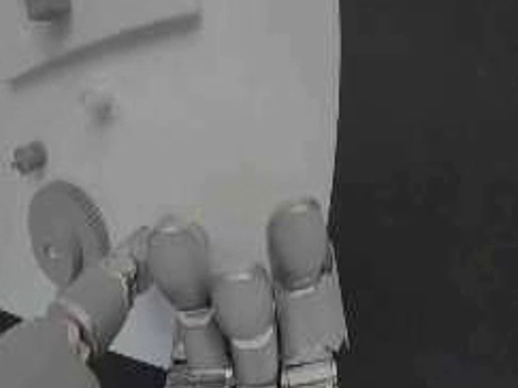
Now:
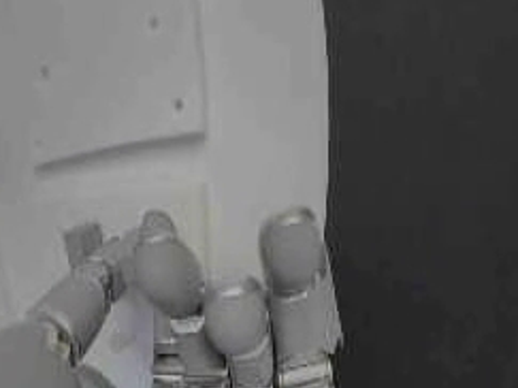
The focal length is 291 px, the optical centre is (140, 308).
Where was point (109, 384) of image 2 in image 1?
[83, 196]
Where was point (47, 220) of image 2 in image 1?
[6, 5]
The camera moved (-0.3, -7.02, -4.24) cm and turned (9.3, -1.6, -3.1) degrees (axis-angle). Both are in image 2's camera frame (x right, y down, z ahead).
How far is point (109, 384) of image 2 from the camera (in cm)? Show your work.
Same point in image 1: (83, 196)
Lens distortion: too large to triangulate
Depth by eye ≈ 20.7 cm
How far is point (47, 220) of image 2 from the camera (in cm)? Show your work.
Same point in image 1: (6, 5)
Lens distortion: too large to triangulate
Depth by eye ≈ 18.0 cm
